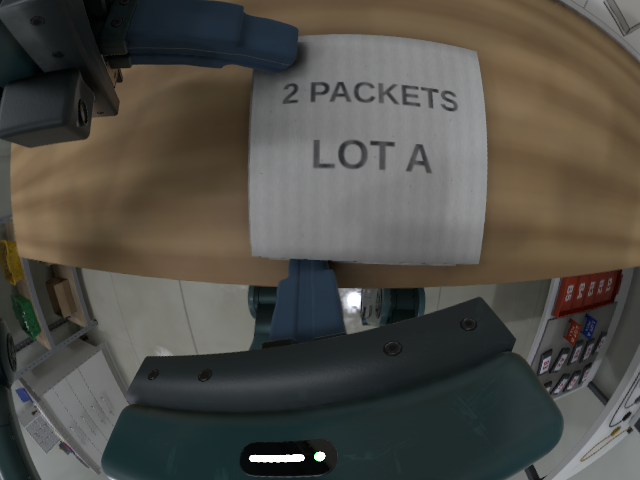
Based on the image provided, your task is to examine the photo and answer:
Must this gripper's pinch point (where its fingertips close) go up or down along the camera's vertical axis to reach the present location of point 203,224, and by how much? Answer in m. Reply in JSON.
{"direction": "up", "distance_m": 0.024}

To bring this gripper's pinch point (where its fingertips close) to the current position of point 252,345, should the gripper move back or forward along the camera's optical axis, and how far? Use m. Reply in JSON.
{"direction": "forward", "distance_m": 0.313}

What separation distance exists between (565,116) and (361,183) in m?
0.184

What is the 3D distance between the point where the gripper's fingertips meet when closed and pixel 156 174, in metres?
0.132

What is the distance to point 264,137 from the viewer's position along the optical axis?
11.4cm

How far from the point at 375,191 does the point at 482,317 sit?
0.245 feet

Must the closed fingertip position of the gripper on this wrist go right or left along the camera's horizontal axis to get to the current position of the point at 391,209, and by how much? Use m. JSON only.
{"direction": "right", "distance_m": 0.039}

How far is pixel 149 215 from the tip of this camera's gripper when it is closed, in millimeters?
131

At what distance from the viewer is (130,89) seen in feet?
0.472

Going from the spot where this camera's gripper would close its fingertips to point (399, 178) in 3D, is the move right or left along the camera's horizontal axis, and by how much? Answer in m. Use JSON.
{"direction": "right", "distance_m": 0.043}

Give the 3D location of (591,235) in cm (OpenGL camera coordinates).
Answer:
(23.4, 0.4, -12.6)

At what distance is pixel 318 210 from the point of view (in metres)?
0.118

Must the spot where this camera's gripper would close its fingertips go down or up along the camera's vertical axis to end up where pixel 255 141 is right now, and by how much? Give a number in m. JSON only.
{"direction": "up", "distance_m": 0.062}

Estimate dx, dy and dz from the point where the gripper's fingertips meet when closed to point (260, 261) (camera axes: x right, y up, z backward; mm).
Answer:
(-33, 0, -9)

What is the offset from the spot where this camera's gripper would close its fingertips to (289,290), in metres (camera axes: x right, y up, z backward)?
(-0.008, -0.009, 0.042)

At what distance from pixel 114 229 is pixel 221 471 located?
0.222 m

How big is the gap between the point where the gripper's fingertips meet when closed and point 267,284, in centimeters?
3.5

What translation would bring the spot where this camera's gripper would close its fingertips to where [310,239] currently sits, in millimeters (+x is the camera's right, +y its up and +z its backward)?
(1, 14, 31)

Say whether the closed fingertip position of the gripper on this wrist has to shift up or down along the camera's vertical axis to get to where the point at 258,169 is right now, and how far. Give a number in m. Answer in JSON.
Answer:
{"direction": "up", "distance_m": 0.048}

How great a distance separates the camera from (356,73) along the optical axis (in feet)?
0.336
